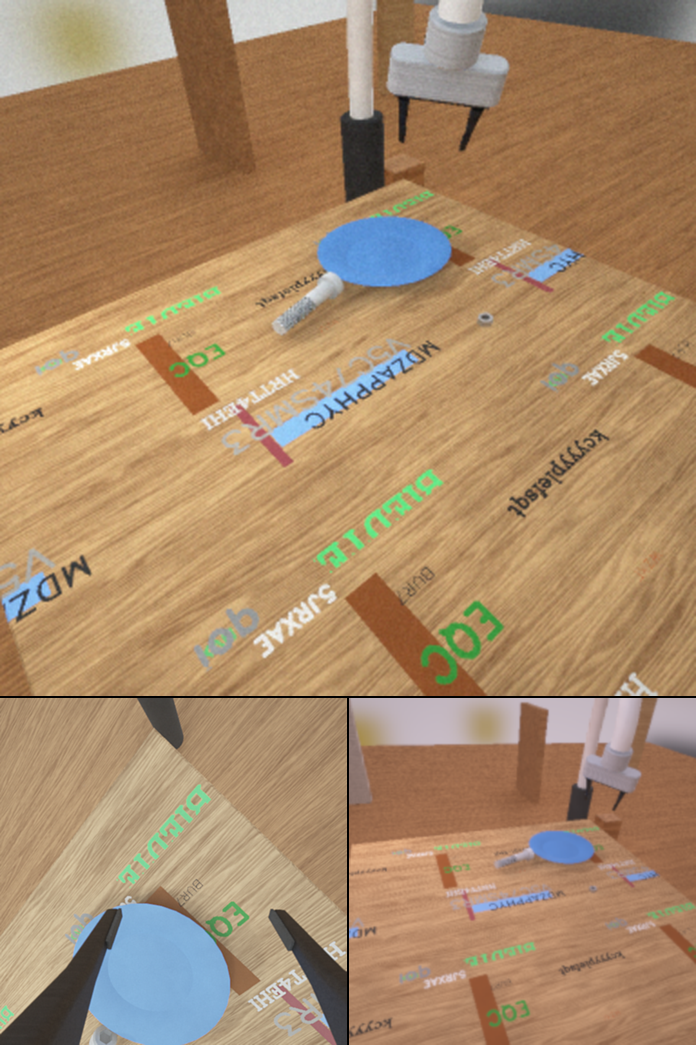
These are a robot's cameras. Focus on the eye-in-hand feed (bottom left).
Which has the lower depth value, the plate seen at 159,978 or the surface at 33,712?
the plate seen at 159,978
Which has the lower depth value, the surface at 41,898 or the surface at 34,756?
the surface at 41,898
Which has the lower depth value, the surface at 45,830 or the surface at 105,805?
the surface at 105,805
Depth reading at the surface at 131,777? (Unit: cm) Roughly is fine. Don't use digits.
twenty centimetres
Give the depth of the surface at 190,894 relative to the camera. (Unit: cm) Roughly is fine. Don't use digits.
twenty-two centimetres
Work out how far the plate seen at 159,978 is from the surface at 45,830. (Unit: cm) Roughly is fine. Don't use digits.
one hundred three centimetres
